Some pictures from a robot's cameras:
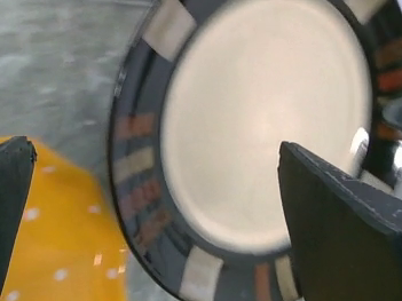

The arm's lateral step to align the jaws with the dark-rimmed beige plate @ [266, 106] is 61 millimetres right.
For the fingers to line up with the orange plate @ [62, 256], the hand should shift 65 millimetres left.
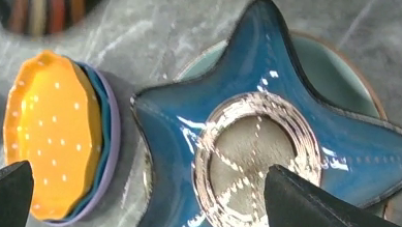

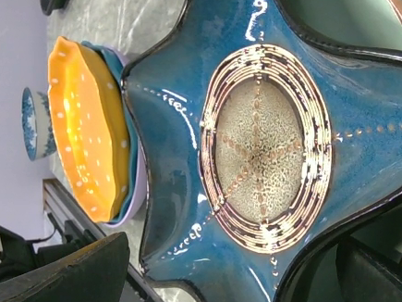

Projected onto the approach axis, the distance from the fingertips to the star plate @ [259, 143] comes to 58 millimetres.
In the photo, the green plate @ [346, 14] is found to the right of the gripper.
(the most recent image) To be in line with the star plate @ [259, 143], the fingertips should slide 13 millimetres right.
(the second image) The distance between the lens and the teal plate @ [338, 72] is 248 millimetres.
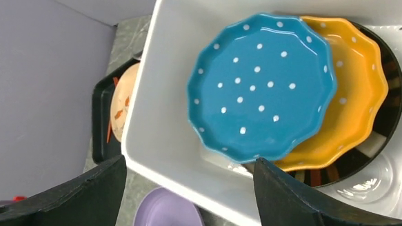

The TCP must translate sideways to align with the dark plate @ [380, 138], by 195 millimetres right.
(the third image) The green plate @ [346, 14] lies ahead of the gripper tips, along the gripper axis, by 56 millimetres.
